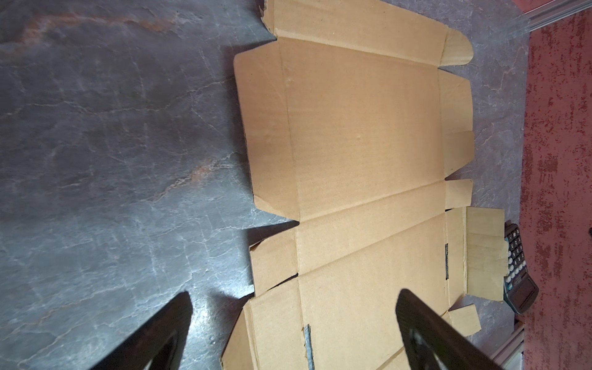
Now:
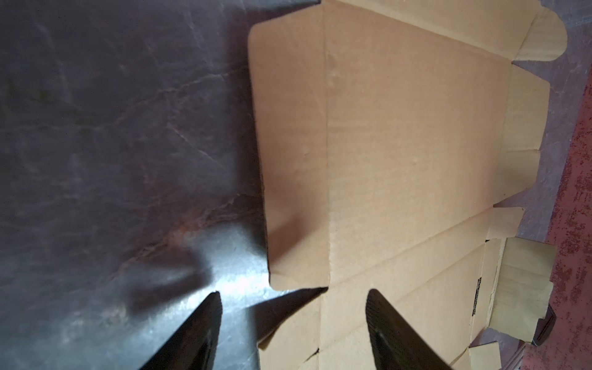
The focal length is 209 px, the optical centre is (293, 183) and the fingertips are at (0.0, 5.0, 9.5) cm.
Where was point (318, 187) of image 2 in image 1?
[284, 149]
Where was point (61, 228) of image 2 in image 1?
[138, 163]
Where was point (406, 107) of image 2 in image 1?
[345, 99]
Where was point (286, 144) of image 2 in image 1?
[260, 118]
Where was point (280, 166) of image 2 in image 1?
[256, 131]
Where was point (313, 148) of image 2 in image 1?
[278, 123]
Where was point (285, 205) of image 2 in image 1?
[261, 155]
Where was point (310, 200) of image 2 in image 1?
[279, 156]
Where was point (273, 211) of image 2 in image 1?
[254, 159]
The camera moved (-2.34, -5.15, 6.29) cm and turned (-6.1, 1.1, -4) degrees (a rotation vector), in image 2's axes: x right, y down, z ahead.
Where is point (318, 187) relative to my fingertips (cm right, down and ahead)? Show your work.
Match in image 1: (284, 149)
Lens distortion: small
With the camera's turn undone = (284, 149) rotated by (6.1, -1.1, 4) degrees = (283, 125)
Shift in y = 125 − 187 = -62 px
Pixels from centre = 125 − 183 = -58 px
Depth = (focal length × move down − pixels from centre × move ahead) / shift = (209 × (-5.15) − (-58) × 6.29) / (-62) = (-1076.35 − (-364.82)) / (-62) = -711.53 / (-62) = 11.5 cm
Right of the camera = (x − centre x) × depth / focal length = (318 − 293) × 11.5 / 209 = 1.4 cm
Down from the camera = (y − centre y) × depth / focal length = (187 − 183) × 11.5 / 209 = 0.2 cm
From the fingertips = (right, down, depth) − fingertips = (1.4, 0.2, 11.5) − (0.0, 5.0, 9.5) = (1.4, -4.8, 2.0) cm
Is that point where the fingertips would close? no
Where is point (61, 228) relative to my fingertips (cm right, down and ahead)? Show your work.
Match in image 1: (138, 163)
Lens distortion: small
With the camera's turn undone = (138, 163) rotated by (6.1, -1.1, 4) degrees = (131, 128)
Shift in y = 128 − 228 = -100 px
Pixels from centre = 128 − 183 = -55 px
Depth = (focal length × move down − pixels from centre × move ahead) / shift = (209 × (-5.15) − (-55) × 6.29) / (-100) = (-1076.35 − (-345.95)) / (-100) = -730.4 / (-100) = 7.3 cm
Right of the camera = (x − centre x) × depth / focal length = (61 − 293) × 7.3 / 209 = -8.1 cm
Down from the camera = (y − centre y) × depth / focal length = (228 − 183) × 7.3 / 209 = 1.6 cm
From the fingertips = (right, down, depth) − fingertips = (-8.1, 1.6, 7.3) − (0.0, 5.0, 9.5) = (-8.1, -3.4, -2.2) cm
Is that point where the fingertips would close? no
